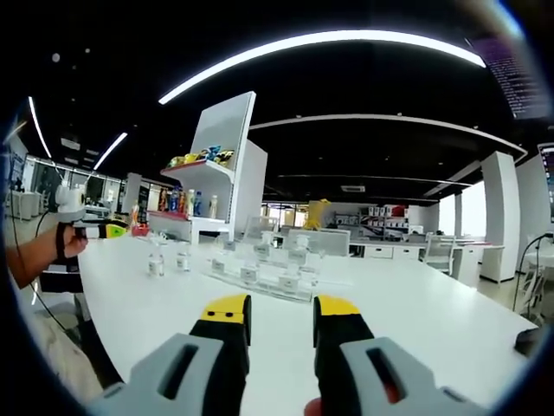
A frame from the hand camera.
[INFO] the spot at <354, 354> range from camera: 5.0 cm
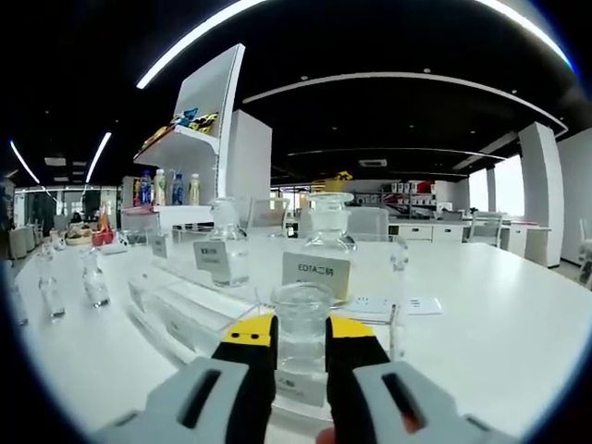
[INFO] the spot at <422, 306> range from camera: 23.9 cm
